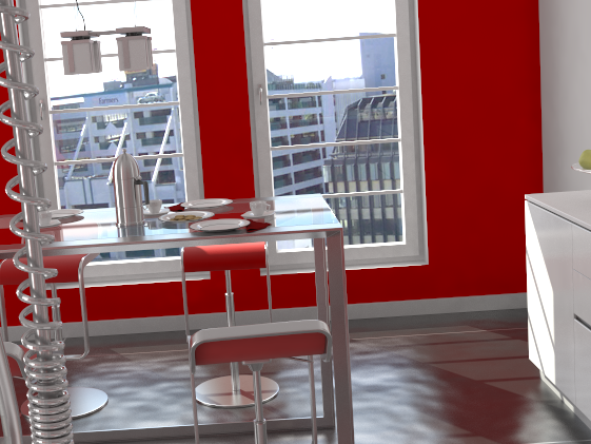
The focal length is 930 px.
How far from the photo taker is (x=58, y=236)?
333cm

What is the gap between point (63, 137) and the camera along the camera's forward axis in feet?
18.0

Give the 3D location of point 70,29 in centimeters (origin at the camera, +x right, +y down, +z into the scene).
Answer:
(-133, -114, 538)

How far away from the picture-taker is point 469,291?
5698 mm

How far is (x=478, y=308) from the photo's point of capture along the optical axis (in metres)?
5.70

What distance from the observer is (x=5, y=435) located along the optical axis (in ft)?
2.06

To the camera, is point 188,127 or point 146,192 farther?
point 188,127

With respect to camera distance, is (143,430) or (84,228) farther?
(143,430)

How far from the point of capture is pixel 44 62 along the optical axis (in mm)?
5398

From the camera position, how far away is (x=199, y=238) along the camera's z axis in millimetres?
3176

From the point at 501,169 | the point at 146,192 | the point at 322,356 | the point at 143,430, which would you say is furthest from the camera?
the point at 501,169

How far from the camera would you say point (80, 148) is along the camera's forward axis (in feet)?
18.1

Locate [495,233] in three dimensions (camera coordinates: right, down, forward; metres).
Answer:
(1.18, 0.07, 5.64)

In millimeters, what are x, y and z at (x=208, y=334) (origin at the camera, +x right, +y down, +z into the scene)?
(-242, 311, 2583)

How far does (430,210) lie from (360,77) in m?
0.88

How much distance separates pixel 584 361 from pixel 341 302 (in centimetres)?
115

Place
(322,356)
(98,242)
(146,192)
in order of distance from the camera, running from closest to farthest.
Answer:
1. (322,356)
2. (98,242)
3. (146,192)

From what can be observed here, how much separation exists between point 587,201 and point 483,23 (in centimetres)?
169

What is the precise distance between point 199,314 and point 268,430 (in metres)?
1.63

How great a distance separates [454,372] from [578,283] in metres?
1.07

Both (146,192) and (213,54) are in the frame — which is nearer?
(146,192)

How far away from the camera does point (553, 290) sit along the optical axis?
4.10 meters

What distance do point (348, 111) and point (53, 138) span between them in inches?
69.7
